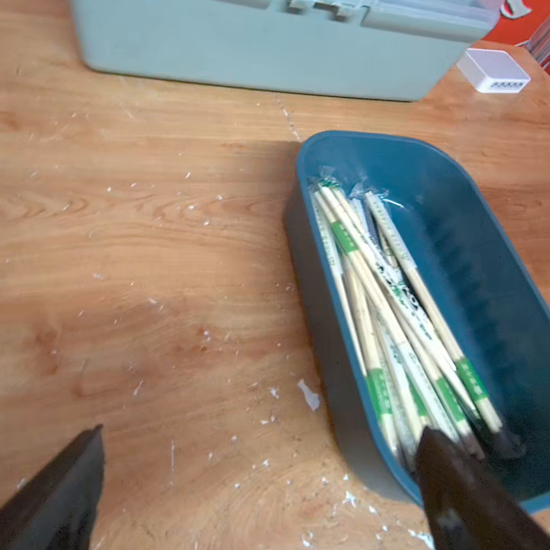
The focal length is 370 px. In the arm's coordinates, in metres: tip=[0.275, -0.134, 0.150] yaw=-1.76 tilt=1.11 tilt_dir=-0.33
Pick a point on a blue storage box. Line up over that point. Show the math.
Blue storage box: at (319, 5)
Spot straight below the gripper: (188, 487)
Offset right in the picture ~ 0.064 m
Offset up in the picture ~ 0.317 m
Picture right, in the arm's axes = (cos(yaw), sin(yaw)) = (cos(-1.76), sin(-1.76)) = (-0.188, -0.982)
Picture up, in the arm's axes = (-sin(yaw), cos(yaw)) = (0.982, -0.188)
Move = offset right * picture right + offset up * picture up = 0.064 * (-0.188, -0.982) + 0.317 * (0.982, -0.188) = (0.299, -0.122) m
Goal = tip + move = (0.275, -0.134) + (0.299, -0.122) = (0.574, -0.256) m
Distance to move = sqrt(0.299**2 + (-0.122)**2) = 0.323 m
Already lined up (within 0.02 m)? 0.323 >= 0.02, so no
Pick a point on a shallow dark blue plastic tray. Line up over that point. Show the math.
Shallow dark blue plastic tray: at (473, 269)
Spot straight below the gripper: (188, 487)
Offset right in the picture ~ 0.215 m
Offset up in the picture ~ 0.142 m
Picture right, in the arm's axes = (cos(yaw), sin(yaw)) = (cos(-1.76), sin(-1.76)) = (-0.188, -0.982)
Picture up, in the arm's axes = (-sin(yaw), cos(yaw)) = (0.982, -0.188)
Move = offset right * picture right + offset up * picture up = 0.215 * (-0.188, -0.982) + 0.142 * (0.982, -0.188) = (0.099, -0.238) m
Goal = tip + move = (0.275, -0.134) + (0.099, -0.238) = (0.374, -0.372) m
Distance to move = sqrt(0.099**2 + (-0.238)**2) = 0.258 m
Already lined up (within 0.02 m)? 0.258 >= 0.02, so no
